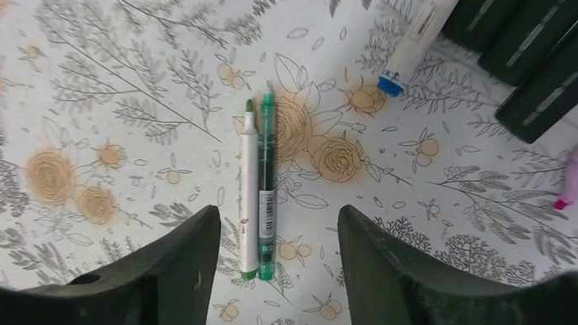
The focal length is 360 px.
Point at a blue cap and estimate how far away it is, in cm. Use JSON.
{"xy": [388, 87], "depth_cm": 19.5}
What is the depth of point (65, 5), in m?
0.24
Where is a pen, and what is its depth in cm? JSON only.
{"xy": [248, 135], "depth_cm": 21.4}
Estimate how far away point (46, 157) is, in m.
0.26
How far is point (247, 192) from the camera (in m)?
0.22
